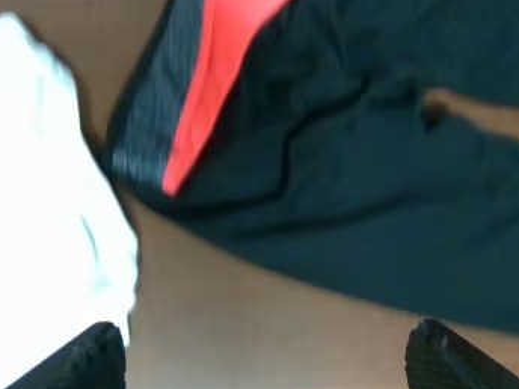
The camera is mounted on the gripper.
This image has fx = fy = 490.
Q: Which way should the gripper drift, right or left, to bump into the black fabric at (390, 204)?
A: right
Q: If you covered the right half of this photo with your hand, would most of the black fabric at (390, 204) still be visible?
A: no
